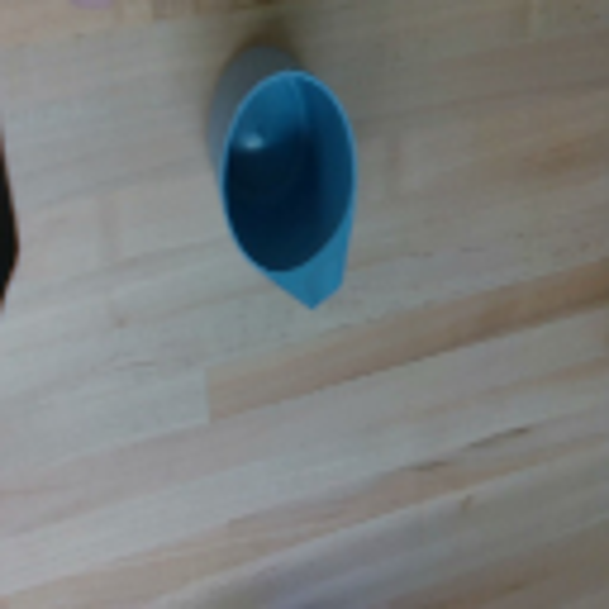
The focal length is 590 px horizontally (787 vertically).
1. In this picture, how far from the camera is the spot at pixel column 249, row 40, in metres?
It's about 0.392 m away.
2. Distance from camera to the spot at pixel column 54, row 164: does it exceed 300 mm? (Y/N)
Y
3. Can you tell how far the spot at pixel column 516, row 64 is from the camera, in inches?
Estimated at 17.5 in.
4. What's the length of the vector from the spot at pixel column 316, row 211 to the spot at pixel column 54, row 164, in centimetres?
About 17.1 cm apart.
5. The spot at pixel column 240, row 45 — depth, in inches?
It's roughly 15.4 in from the lens.
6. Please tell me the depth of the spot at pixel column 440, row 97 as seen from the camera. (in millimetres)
437 mm or so.
